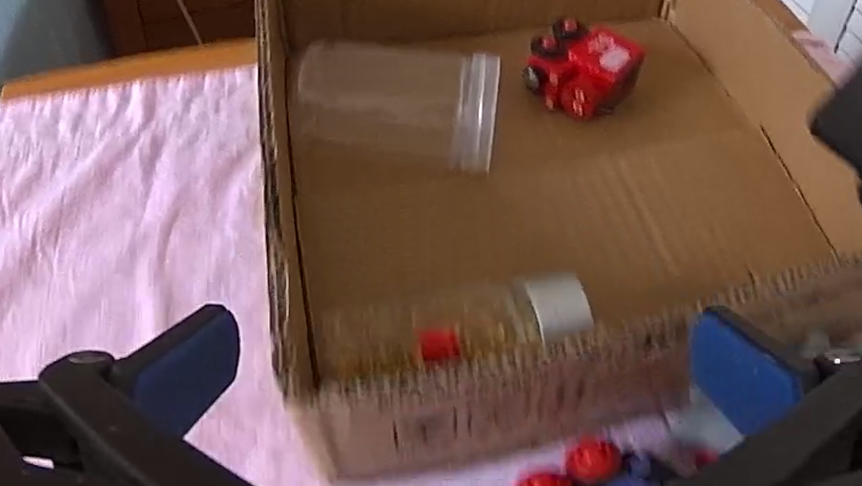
- Which side of centre would the pink cloth located at column 111, row 216 appear on in a copy of this photo wrongly mirrored left-to-right twice, left or right? Answer in JSON.
- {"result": "left"}
- In a selfie-style mirrored version of this photo, is the red toy truck on the right side? Answer in JSON.
- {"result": "no"}
